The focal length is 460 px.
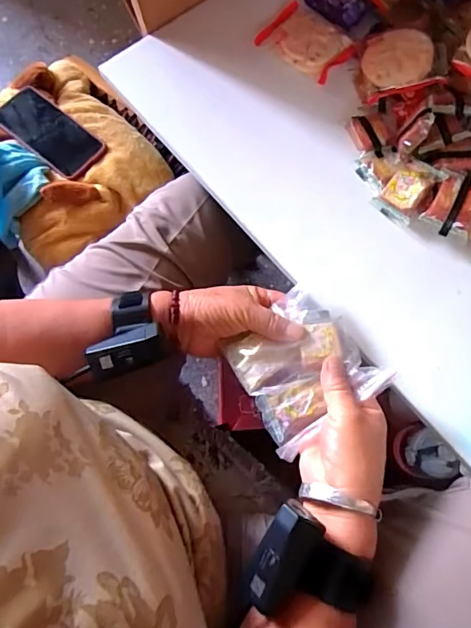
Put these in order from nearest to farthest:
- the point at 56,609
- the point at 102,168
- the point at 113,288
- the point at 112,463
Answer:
the point at 56,609 < the point at 112,463 < the point at 113,288 < the point at 102,168

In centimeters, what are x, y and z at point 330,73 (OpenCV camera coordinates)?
(11.7, -29.8, 53.5)

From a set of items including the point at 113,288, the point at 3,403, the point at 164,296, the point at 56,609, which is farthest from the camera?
the point at 113,288

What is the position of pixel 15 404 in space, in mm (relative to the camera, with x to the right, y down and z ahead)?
(-141, 57, 300)

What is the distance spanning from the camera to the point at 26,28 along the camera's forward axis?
115.0 cm

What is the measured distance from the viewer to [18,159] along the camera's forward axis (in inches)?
23.35

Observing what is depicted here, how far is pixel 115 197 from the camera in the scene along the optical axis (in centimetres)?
62.1

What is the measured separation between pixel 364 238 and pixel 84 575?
1.324ft

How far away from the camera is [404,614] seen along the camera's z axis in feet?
1.142

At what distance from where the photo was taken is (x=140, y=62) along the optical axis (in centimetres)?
55.7

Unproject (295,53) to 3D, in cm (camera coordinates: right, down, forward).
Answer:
(7.5, -32.2, 53.2)

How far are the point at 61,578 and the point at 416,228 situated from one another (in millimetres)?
429

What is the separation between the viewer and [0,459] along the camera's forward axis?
0.879ft

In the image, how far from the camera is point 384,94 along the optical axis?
51.2 centimetres

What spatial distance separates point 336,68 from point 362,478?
18.44 inches

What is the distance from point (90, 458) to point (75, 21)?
123.7 cm

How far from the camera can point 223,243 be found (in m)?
0.524

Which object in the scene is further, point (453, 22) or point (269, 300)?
point (453, 22)

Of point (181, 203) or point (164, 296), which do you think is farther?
point (181, 203)

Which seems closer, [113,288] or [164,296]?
[164,296]

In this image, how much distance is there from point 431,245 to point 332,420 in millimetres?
221

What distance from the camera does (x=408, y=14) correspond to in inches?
21.57

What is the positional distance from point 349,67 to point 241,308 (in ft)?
1.157
